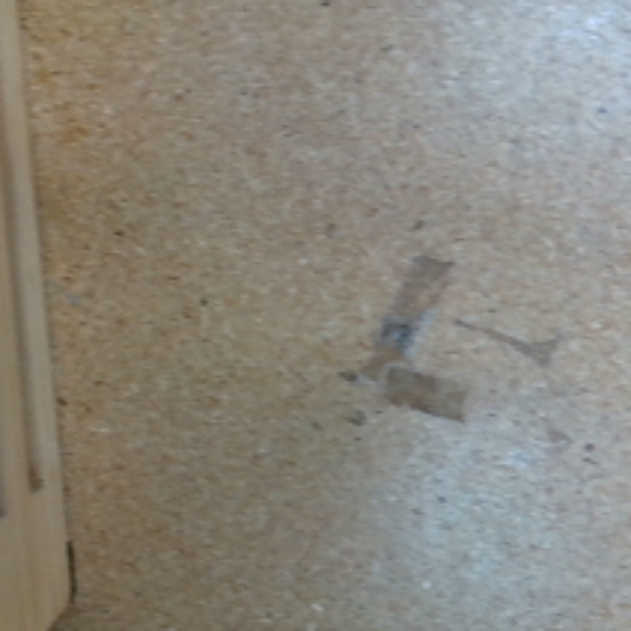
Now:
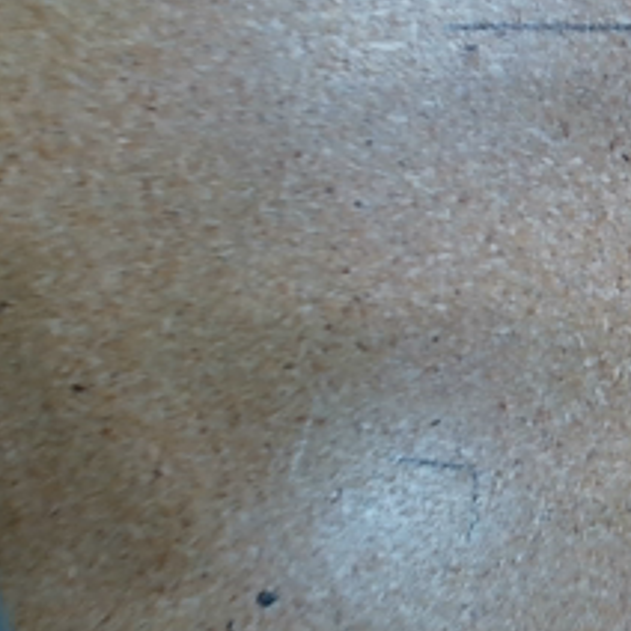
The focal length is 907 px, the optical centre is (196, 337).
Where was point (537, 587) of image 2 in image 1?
out of view
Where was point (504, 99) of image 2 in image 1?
out of view
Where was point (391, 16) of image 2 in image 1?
out of view
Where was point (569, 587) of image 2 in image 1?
out of view
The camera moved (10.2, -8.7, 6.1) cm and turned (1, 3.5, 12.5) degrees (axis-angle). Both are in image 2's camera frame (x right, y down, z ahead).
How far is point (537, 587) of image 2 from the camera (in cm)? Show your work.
Match in image 1: out of view, so can't triangulate
Depth ≈ 18.4 cm
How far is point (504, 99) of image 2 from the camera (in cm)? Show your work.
Match in image 1: out of view, so can't triangulate
Depth ≈ 17.3 cm
